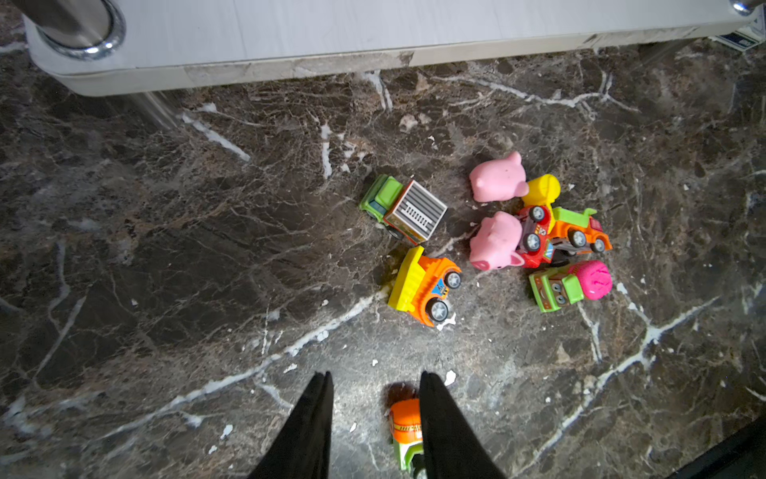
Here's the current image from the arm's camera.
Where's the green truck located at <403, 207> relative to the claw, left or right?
Right.
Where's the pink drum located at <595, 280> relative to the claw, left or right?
Right.
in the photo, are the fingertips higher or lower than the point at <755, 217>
Lower.
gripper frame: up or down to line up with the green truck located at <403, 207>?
Up.
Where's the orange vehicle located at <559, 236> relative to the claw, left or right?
Right.
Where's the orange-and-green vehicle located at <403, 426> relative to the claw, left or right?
Right.
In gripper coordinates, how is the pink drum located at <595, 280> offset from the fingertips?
Right: 0.164 m, down: 0.033 m, forward: 0.101 m.
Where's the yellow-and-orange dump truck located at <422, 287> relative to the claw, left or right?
Right.
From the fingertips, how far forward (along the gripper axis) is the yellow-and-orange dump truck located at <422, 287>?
About 0.083 m.
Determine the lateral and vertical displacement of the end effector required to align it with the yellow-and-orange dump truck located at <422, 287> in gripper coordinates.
Right: 0.031 m, down: 0.024 m.
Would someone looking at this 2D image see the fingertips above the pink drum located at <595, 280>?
No.
